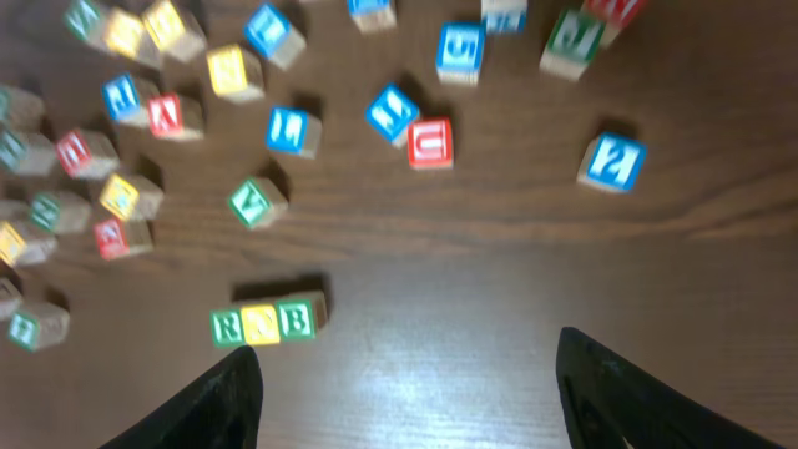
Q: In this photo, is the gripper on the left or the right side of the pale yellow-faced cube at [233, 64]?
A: Right.
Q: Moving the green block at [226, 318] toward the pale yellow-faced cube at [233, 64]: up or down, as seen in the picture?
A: Up.
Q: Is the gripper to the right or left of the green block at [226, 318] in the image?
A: Right.
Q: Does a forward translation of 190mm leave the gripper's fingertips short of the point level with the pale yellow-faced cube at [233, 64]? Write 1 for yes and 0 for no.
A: 1
